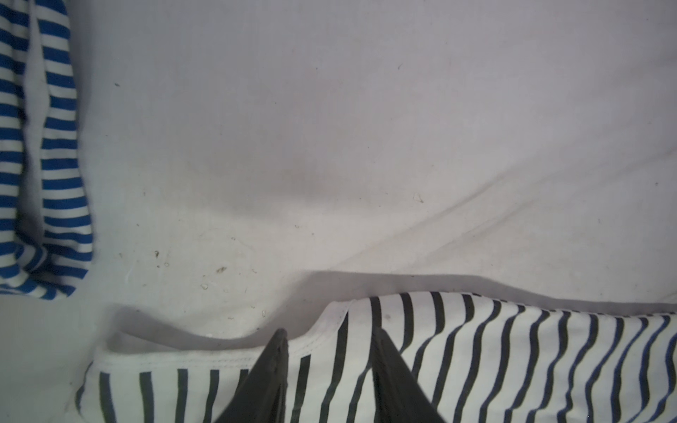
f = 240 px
Q: Please tell me the depth of point x=55, y=275 as seen from the camera.
(A) 10 in
(B) 20 in
(C) 5 in
A: C
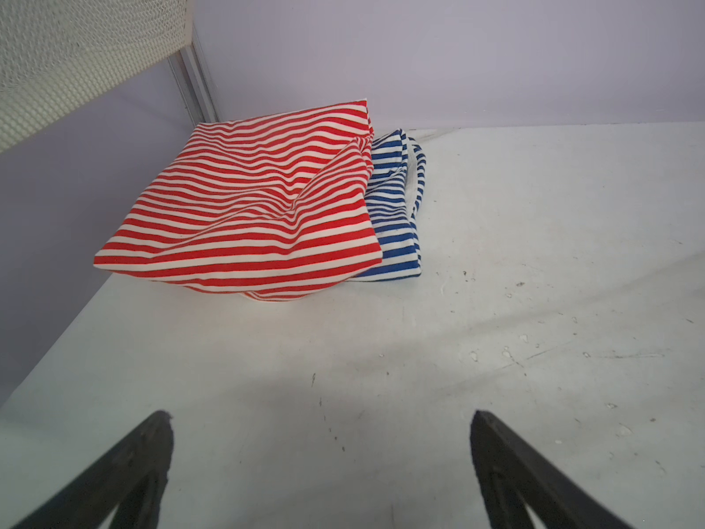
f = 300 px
Q: Please tell me the depth of point x=346, y=420 as seen from the camera.
(A) 13 in
(B) 6 in
A: B
